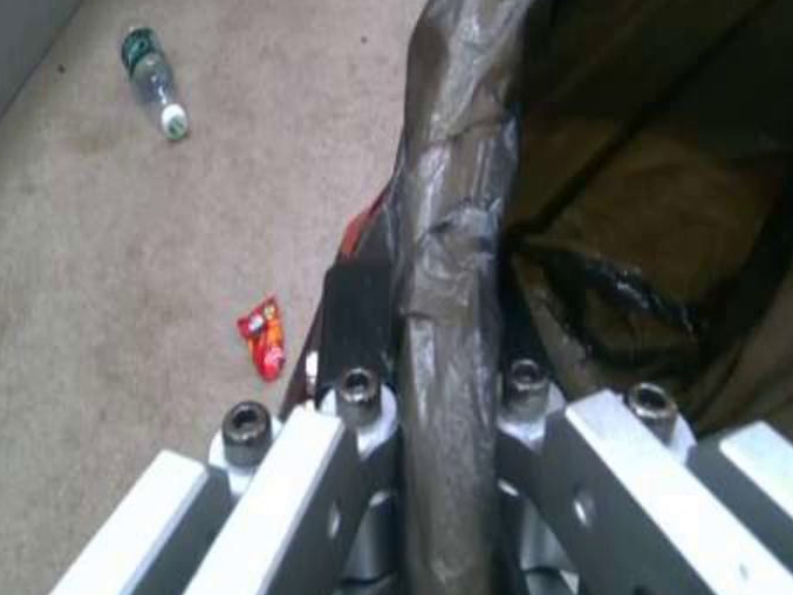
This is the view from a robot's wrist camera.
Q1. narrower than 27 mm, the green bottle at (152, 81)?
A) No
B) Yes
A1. A)

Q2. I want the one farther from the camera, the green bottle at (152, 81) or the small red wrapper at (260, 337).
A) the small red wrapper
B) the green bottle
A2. B)

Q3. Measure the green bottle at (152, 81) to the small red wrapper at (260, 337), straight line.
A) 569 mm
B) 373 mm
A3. B)

